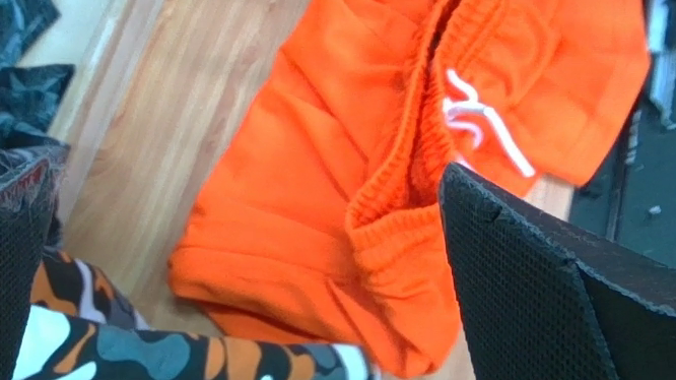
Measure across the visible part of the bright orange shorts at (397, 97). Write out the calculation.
Actual span ≈ 20.5 cm
Edge pixels: (291, 34), (533, 179)
Span in the image = √((533 - 291)² + (179 - 34)²) = 282 px
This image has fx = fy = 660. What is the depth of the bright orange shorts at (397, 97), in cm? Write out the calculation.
Depth = focal length · actual span / span in the image = 660 · 20.5 / 282 = 48.0 cm
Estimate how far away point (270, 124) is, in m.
0.514
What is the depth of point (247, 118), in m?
0.525
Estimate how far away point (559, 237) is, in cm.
10.1
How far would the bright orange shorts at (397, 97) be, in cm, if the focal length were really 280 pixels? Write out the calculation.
Depth = focal length · actual span / span in the image = 280 · 20.5 / 282 = 20.4 cm
